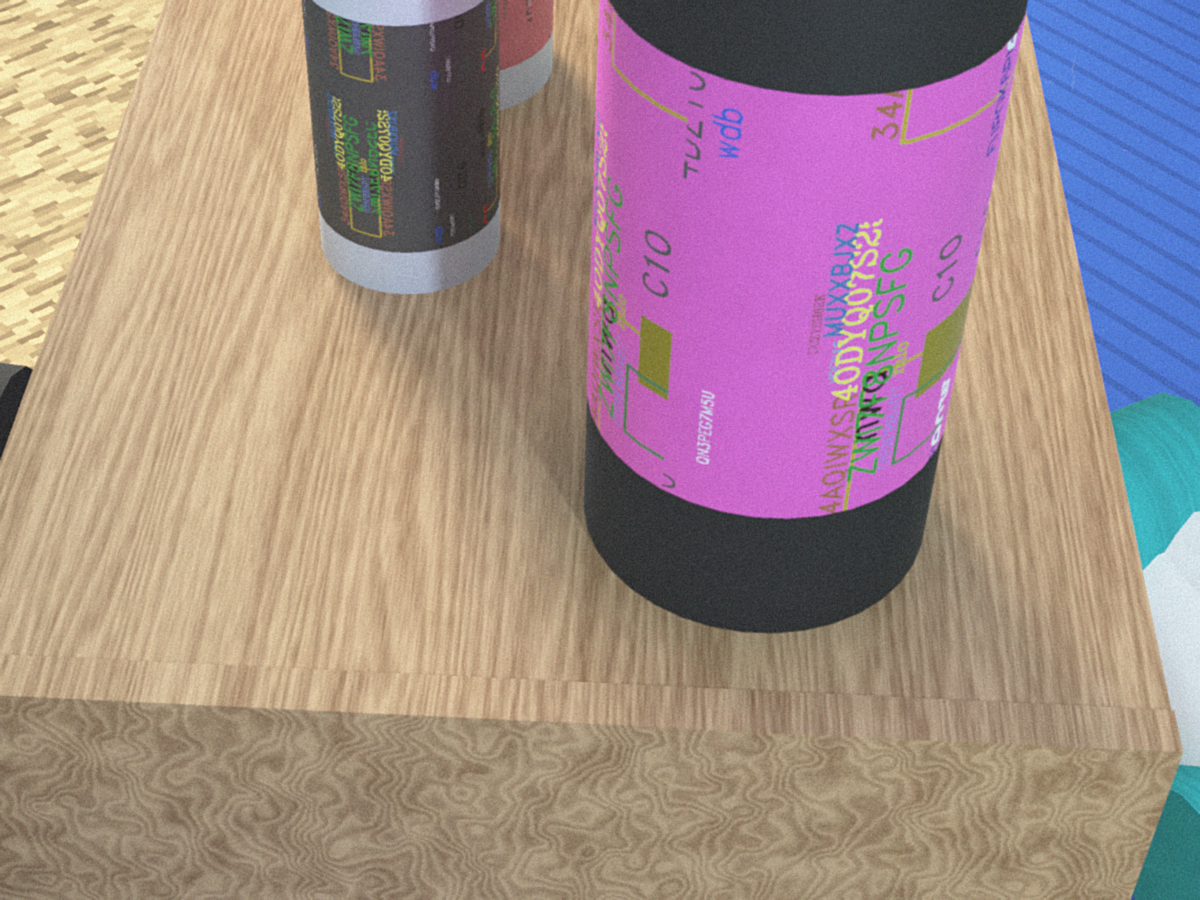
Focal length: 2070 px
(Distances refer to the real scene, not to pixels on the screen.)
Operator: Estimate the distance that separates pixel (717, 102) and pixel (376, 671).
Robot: 16.7 centimetres
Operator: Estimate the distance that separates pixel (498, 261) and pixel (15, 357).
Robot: 187.1 centimetres
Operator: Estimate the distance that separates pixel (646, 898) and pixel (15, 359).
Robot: 196.6 centimetres
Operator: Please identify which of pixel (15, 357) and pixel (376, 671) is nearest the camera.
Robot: pixel (376, 671)
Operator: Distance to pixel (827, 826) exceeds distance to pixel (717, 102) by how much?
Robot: 10.1 centimetres
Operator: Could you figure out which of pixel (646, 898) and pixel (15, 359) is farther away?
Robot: pixel (15, 359)
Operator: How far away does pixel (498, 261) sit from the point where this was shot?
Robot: 60.4 centimetres
